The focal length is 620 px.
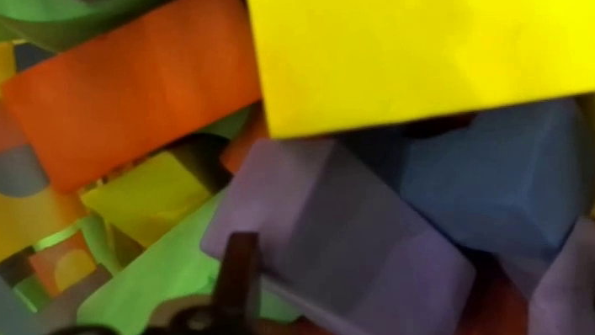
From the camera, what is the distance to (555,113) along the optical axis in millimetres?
156

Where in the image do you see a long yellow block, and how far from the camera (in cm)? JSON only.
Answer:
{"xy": [537, 5], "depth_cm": 12.1}

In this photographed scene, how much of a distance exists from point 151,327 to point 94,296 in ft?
0.356

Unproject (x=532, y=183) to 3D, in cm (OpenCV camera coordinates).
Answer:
(5.9, 0.4, 15.2)

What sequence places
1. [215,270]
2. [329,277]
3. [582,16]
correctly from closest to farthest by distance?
[582,16] → [329,277] → [215,270]

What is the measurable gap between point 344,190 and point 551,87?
58mm

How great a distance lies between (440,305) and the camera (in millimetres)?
180

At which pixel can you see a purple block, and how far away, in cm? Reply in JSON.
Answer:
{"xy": [361, 250], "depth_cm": 16.4}

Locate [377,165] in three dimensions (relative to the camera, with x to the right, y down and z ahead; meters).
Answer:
(0.023, -0.001, 0.178)

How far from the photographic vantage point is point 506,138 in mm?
158

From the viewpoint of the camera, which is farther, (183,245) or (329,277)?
(183,245)

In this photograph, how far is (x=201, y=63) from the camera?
0.182 m

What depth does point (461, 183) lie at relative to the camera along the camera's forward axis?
162mm

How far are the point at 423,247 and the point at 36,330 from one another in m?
0.117

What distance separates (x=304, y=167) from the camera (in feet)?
0.526

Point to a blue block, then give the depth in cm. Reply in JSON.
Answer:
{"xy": [495, 178], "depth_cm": 15.6}

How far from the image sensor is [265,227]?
6.21 inches

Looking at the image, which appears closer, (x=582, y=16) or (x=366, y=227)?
(x=582, y=16)

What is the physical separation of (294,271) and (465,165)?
0.175ft

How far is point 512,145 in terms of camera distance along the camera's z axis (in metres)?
0.157
